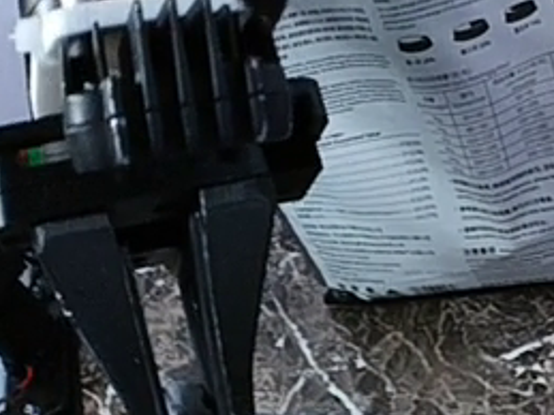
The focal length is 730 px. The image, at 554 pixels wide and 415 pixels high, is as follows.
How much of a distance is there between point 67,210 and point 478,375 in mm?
325

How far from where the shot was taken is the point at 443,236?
41.6cm

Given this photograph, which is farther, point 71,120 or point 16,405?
point 16,405

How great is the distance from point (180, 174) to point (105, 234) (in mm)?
23

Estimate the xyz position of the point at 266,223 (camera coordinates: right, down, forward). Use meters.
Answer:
(-0.003, 0.004, 0.185)

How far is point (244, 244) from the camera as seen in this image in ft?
0.601

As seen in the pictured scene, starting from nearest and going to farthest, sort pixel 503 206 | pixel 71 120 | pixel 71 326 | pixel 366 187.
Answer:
pixel 71 120, pixel 503 206, pixel 366 187, pixel 71 326

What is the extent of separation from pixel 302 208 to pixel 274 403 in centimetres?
13.8

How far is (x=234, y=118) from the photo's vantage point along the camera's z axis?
0.108 m

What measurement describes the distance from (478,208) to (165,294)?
32.2cm

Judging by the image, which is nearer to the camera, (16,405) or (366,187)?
(366,187)

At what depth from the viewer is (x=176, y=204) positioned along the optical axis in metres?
0.185

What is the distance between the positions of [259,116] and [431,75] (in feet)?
0.875

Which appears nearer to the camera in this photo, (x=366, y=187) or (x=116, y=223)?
(x=116, y=223)

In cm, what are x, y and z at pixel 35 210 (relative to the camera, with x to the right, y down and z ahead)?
(-5.8, 0.0, 17.1)

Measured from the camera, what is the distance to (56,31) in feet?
0.382

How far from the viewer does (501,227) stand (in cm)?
39.5

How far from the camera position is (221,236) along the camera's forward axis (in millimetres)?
182

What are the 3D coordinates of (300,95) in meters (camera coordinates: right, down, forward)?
(0.006, -0.030, 0.198)

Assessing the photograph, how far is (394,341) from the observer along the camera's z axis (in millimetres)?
478

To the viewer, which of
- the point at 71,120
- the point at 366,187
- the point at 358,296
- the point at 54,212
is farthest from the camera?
the point at 358,296

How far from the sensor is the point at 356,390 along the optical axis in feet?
1.515

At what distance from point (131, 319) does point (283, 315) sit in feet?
1.233
